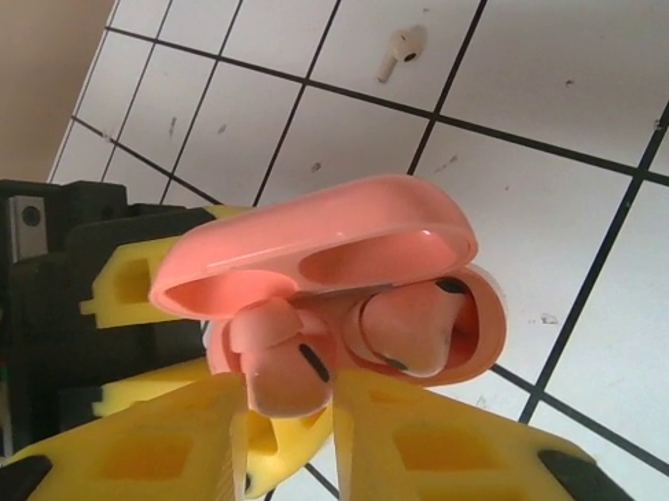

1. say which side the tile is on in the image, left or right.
right
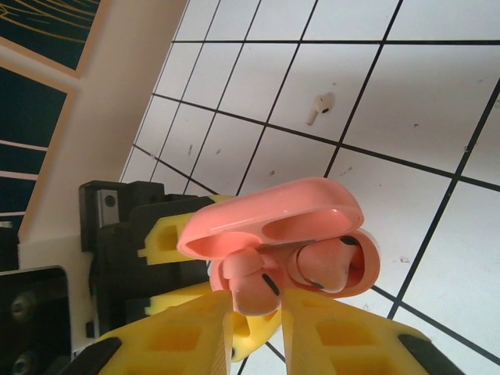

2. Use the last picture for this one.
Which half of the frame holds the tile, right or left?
right
